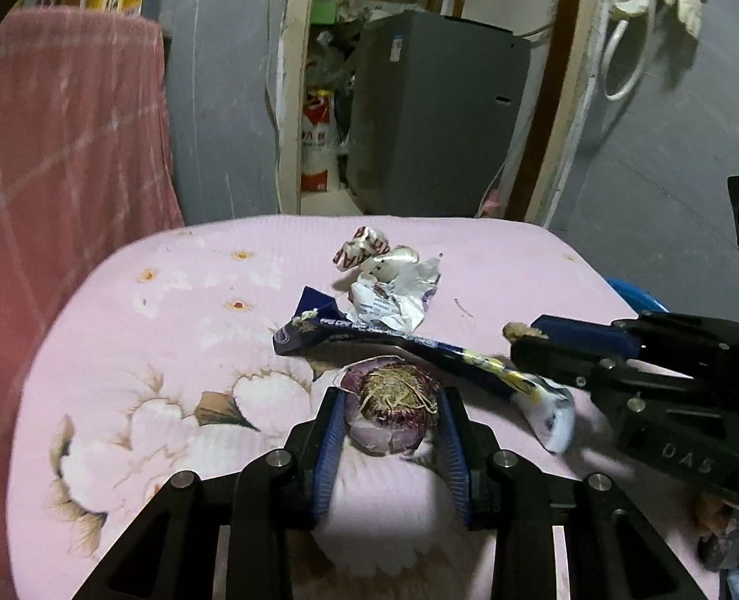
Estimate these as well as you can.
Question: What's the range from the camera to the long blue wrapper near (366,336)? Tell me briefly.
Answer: The camera is separated from the long blue wrapper near (366,336) by 142 millimetres.

